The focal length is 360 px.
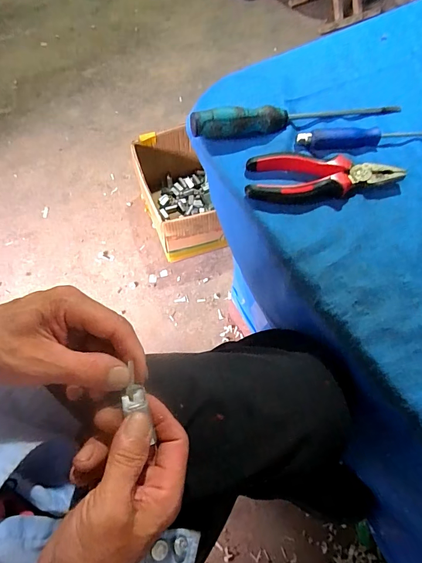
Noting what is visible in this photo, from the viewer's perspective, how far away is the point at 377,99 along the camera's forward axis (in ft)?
1.440

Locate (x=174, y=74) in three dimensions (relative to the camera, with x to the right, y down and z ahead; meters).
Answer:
(-0.139, -0.800, 1.401)

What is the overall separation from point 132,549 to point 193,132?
37.1 cm

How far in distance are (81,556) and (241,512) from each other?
70.3cm

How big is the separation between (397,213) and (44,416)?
0.385 metres

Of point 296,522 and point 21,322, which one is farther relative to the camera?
point 296,522

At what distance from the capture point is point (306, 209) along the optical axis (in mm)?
369

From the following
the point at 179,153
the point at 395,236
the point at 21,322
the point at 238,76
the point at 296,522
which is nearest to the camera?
the point at 21,322

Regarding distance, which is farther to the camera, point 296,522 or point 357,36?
point 296,522

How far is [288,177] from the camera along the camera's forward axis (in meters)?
0.384

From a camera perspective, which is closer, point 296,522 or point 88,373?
point 88,373

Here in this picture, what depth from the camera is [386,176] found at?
1.213 ft

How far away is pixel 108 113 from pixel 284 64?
1.033m

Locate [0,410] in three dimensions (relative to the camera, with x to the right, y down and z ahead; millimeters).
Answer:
(-178, 109, 307)

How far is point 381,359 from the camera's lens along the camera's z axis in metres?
0.304

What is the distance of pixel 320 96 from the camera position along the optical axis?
444 millimetres

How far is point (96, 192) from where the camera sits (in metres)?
1.174

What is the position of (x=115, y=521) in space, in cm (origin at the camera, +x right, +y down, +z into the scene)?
(-5.8, 14.6, 22.1)

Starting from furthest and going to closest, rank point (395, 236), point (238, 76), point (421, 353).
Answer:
point (238, 76)
point (395, 236)
point (421, 353)

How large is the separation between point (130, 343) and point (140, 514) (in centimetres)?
11.4

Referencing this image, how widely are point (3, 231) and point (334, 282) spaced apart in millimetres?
1073

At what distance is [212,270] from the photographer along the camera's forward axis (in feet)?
3.441

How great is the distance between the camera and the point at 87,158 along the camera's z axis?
4.043 ft
